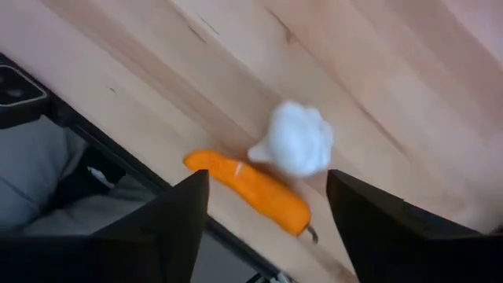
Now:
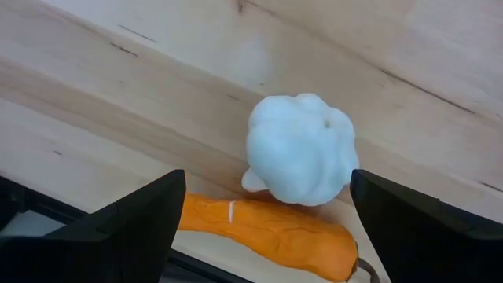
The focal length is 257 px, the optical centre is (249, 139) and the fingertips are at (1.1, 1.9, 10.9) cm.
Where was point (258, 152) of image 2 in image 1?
[277, 140]
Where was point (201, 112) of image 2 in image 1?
[234, 94]
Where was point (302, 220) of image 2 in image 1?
[282, 189]
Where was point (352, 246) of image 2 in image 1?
[308, 213]
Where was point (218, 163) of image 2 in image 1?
[233, 134]
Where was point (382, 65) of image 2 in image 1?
[360, 102]
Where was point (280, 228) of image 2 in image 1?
[267, 189]
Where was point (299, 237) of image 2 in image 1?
[277, 198]
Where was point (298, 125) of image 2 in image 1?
[305, 126]
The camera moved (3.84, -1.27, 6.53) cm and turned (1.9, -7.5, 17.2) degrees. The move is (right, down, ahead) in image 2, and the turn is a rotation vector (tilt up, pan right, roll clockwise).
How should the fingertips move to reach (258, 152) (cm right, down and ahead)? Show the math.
In image 1: (277, 140)
Lens distortion: small
With the camera's turn undone = (277, 140) rotated by (-1.9, 7.5, -17.2) degrees = (312, 135)
Disparity in x = 312 - 258 = 54 px
Pixels from centre = 312 - 249 = 63 px
Depth = (focal length * move right - pixels from centre * move ahead) / disparity = (257 * 3.84 - 63 * 6.53) / 54 = (986.88 - 411.39) / 54 = 575.49 / 54 = 10.7 cm
Right of the camera = (x - centre x) * depth / focal length = (258 - 249) * 10.7 / 257 = 0.4 cm
Down from the camera = (y - centre y) * depth / focal length = (152 - 139) * 10.7 / 257 = 0.5 cm
From the fingertips = (right, down, depth) - fingertips = (0.4, 0.5, 10.7) - (1.1, 1.9, 10.9) = (-0.7, -1.4, -0.2) cm
Is that point where the fingertips would close? maybe
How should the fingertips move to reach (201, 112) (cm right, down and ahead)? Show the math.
In image 1: (234, 94)
Lens distortion: small
With the camera's turn undone = (234, 94) rotated by (-1.9, 7.5, -17.2) degrees = (256, 104)
Disparity in x = 256 - 201 = 55 px
Pixels from centre = 256 - 249 = 7 px
Depth = (focal length * move right - pixels from centre * move ahead) / disparity = (257 * 3.84 - 7 * 6.53) / 55 = (986.88 - 45.71) / 55 = 941.17 / 55 = 17.1 cm
Right of the camera = (x - centre x) * depth / focal length = (201 - 249) * 17.1 / 257 = -3.2 cm
Down from the camera = (y - centre y) * depth / focal length = (112 - 139) * 17.1 / 257 = -1.8 cm
From the fingertips = (right, down, depth) - fingertips = (-3.2, -1.8, 17.1) - (1.1, 1.9, 10.9) = (-4.3, -3.7, 6.2) cm
Is that point where the fingertips would close? no
